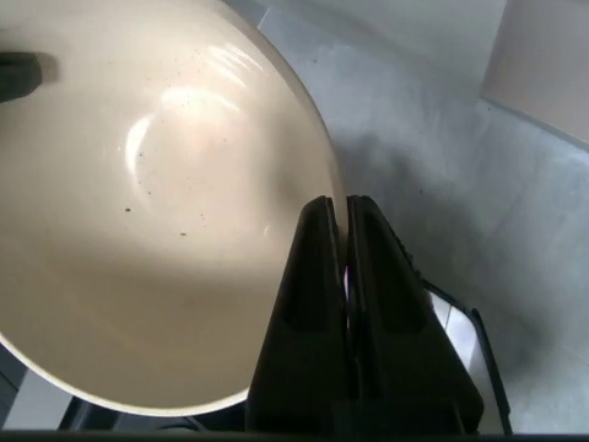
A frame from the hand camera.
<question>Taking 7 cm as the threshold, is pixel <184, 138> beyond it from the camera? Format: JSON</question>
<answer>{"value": true}</answer>
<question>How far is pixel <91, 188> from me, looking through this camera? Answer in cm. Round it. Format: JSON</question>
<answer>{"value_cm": 19}</answer>
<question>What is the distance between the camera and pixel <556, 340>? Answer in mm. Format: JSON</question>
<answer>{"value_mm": 584}</answer>
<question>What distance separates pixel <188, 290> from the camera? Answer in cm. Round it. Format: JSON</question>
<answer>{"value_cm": 19}</answer>
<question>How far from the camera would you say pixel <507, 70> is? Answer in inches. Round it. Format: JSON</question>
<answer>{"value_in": 20}</answer>
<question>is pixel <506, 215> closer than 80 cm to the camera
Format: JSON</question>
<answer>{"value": true}</answer>
